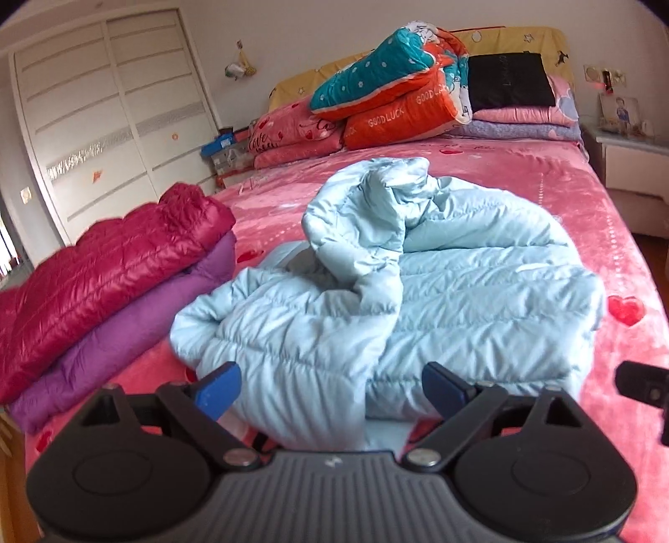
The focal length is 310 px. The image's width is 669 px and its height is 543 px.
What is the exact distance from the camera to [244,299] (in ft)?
0.913

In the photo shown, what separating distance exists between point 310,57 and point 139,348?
211.6cm

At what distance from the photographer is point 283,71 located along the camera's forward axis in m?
1.829

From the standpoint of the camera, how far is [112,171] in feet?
5.838

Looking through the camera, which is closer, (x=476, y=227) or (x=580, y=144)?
(x=476, y=227)

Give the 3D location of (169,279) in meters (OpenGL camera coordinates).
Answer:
(-0.243, 0.024, -0.419)

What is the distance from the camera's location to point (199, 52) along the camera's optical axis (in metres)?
1.998

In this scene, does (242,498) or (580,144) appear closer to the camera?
(242,498)

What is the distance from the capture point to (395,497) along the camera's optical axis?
4.8 centimetres

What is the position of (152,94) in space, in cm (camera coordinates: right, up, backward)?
(-148.9, 164.2, -185.2)

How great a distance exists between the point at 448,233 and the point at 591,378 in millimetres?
183

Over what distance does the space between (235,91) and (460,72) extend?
75.69 inches

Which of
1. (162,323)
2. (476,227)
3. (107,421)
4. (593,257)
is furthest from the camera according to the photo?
(162,323)

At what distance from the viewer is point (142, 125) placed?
187.3cm

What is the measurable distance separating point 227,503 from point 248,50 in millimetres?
2702

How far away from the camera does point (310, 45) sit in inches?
62.99

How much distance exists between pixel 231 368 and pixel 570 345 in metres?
0.170

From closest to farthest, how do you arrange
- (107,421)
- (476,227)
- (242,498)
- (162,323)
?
1. (242,498)
2. (107,421)
3. (476,227)
4. (162,323)

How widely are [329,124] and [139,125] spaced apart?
1.672m

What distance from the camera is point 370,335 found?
0.545ft

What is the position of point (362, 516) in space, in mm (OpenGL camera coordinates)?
(5, -38, -44)

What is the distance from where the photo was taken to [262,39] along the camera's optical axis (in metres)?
1.708

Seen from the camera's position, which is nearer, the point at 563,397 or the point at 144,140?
the point at 563,397
